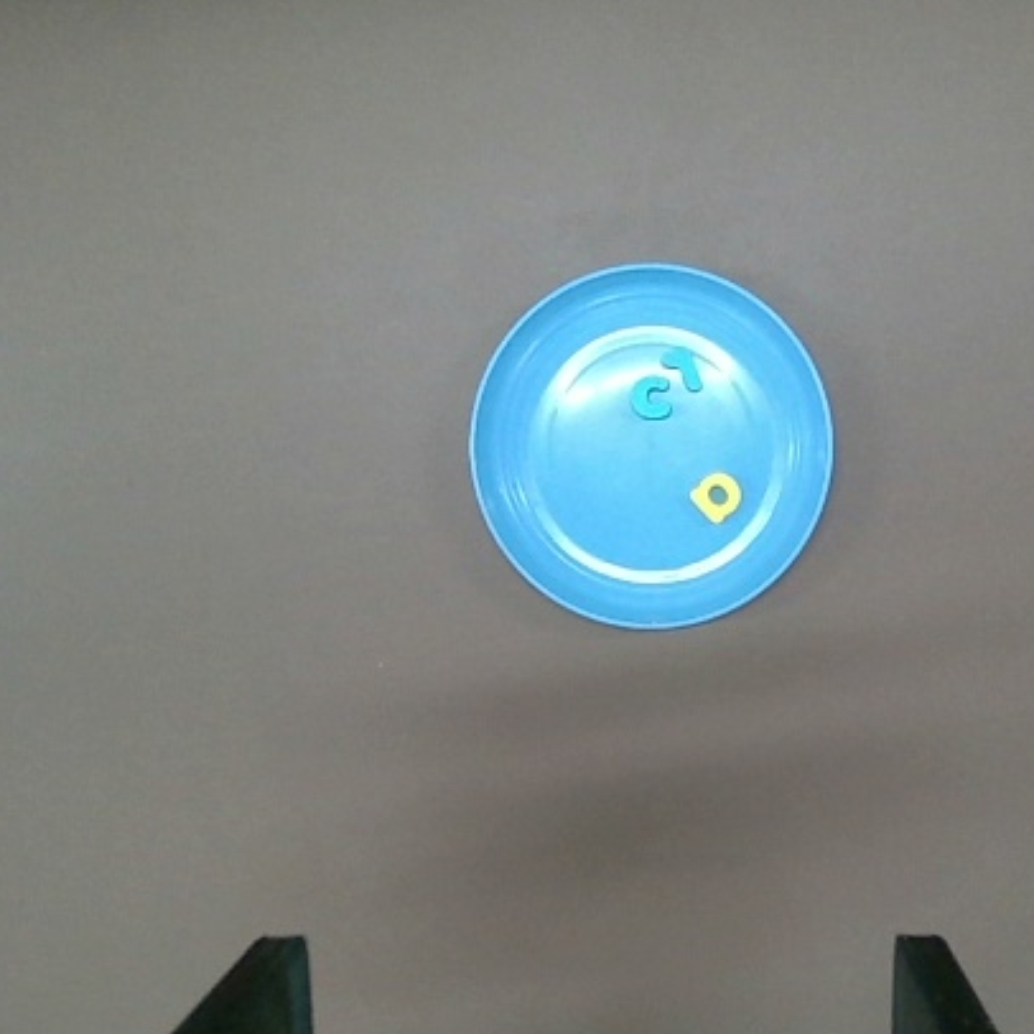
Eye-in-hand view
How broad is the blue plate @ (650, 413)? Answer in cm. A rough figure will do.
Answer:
20 centimeters.
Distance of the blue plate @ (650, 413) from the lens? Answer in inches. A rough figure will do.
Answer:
22 inches.
